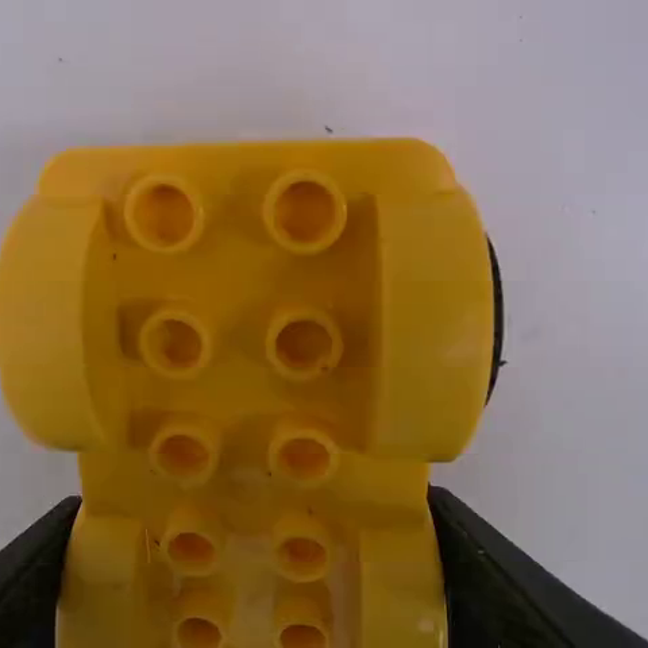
1. How much should the end effector move right or left, up or down, and forward or back to get to the small yellow curved block at <249, 327> (centimeters)? A rough figure will do.
left 0 / up 4 / back 1
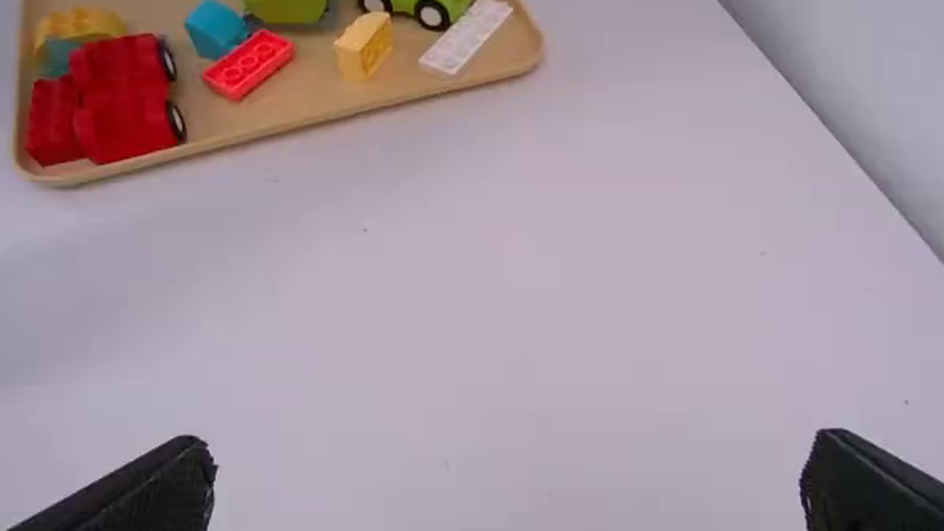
2. How much should the end effector move right or left, up or down, and forward or back to get to the yellow block at <365, 43> (centimeters)? A rough figure will do.
left 11 / up 0 / forward 40
